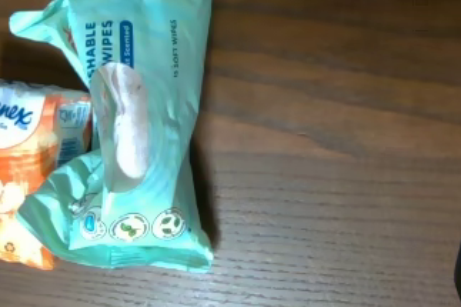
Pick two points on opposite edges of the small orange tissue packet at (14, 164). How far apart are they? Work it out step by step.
True span ≈ 7.2 cm
Edge pixels: (1, 260), (26, 85)
Span in the image = √((26 - 1)² + (260 - 85)²) = 177 px
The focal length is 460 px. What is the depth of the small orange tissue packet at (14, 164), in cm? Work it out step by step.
Depth = focal length × true span / span in the image = 460 × 7.2 / 177 = 18.7 cm
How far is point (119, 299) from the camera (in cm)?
21.2
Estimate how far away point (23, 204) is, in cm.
16.4
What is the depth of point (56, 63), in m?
0.21
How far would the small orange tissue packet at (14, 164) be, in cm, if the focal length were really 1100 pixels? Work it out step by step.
Depth = focal length × true span / span in the image = 1100 × 7.2 / 177 = 44.7 cm
